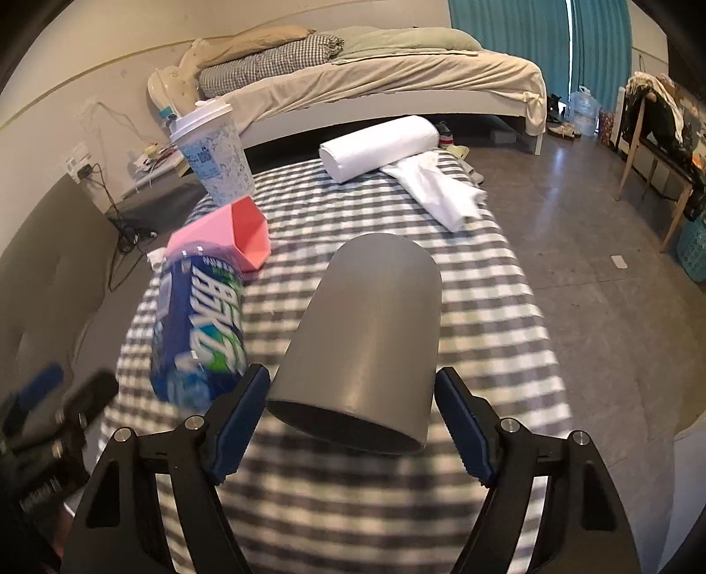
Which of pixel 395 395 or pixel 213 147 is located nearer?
pixel 395 395

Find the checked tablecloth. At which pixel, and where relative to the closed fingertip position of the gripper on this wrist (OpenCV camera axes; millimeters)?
(485, 310), offset (92, -27, 47)

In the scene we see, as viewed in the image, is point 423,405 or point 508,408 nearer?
point 423,405

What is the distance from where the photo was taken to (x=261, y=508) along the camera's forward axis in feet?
0.401

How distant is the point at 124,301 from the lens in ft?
1.985

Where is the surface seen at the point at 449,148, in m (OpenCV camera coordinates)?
(0.532, -0.808, 1.263)

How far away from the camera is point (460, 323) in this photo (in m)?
0.174

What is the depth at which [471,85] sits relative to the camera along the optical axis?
97.4cm

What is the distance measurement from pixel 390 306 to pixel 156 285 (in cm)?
29.8

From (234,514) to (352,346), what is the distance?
0.144 metres

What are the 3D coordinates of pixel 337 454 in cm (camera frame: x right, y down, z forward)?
(-0.9, 9.2, 14.0)

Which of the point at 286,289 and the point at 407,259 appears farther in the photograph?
the point at 286,289

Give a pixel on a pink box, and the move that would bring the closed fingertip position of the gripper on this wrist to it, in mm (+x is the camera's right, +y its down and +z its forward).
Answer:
(220, 239), offset (-106, -81, 66)

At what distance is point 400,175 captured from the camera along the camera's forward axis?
0.277 m

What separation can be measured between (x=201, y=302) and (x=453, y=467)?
0.577 ft

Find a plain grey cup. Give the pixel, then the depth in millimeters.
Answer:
(366, 335), 102 millimeters

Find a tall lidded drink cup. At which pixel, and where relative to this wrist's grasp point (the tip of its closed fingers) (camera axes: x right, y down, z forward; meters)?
[211,155], offset (-0.170, -0.205, 0.133)

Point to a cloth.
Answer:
(384,148)

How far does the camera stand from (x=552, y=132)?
4.627 feet

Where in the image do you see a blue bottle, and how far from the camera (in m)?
(198,326), 0.136 m

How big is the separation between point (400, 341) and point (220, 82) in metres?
1.805

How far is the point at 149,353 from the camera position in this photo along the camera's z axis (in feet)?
0.677

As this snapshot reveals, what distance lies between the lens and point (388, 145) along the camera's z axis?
0.286 metres
